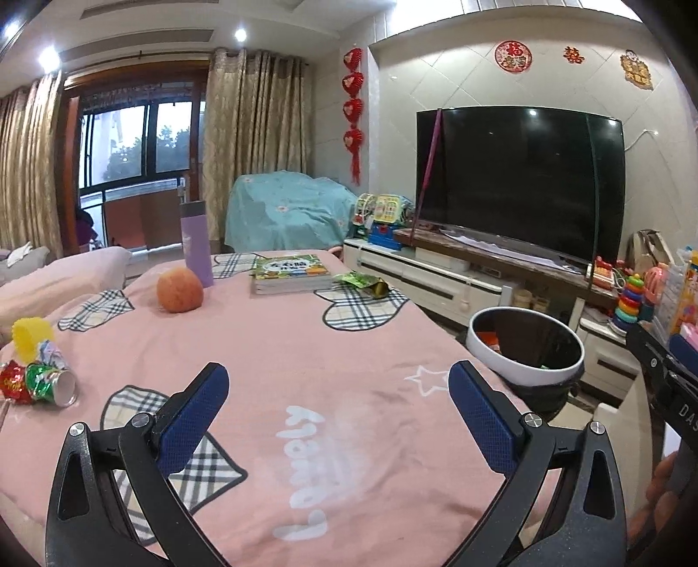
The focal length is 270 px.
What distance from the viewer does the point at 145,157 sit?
276.3 centimetres

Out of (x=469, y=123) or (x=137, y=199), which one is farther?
(x=137, y=199)

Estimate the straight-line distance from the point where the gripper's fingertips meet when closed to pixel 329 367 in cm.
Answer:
20.2

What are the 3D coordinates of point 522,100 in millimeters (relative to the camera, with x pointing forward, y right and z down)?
(950, 1040, -1040)

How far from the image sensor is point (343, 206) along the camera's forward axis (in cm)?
190.2

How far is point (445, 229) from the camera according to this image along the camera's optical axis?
1.549 meters

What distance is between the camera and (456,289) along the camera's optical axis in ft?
4.064

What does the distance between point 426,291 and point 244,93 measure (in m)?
2.399

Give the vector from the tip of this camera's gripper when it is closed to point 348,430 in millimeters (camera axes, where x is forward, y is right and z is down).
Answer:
(97, 12, 100)

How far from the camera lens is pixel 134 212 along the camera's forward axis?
287.6 cm

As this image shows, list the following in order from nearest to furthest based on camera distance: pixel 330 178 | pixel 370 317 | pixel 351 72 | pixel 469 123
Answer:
pixel 370 317
pixel 469 123
pixel 351 72
pixel 330 178

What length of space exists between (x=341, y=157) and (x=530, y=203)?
1.692m

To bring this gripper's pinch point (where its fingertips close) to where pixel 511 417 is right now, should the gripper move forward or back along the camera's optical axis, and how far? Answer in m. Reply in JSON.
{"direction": "back", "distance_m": 0.065}

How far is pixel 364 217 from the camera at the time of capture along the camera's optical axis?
1863 millimetres

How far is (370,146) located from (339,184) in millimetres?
412

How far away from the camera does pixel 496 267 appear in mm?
1065

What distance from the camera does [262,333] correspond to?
1.286ft

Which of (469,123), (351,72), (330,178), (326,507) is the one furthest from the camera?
(330,178)

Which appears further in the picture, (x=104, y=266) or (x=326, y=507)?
(x=104, y=266)

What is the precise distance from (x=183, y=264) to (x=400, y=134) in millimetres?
1736

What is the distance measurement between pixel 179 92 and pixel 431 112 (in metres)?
3.018

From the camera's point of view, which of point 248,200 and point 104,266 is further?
point 248,200

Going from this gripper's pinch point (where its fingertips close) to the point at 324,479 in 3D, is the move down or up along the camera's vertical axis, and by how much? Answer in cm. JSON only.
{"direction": "down", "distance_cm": 11.9}

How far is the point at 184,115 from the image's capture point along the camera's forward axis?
2782 millimetres

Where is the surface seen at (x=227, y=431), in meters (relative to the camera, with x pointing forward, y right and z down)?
(0.215, -0.103, 0.138)

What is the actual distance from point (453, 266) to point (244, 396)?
1.264 m

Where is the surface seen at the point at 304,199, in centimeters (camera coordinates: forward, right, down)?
(194.2, -23.4, -65.6)
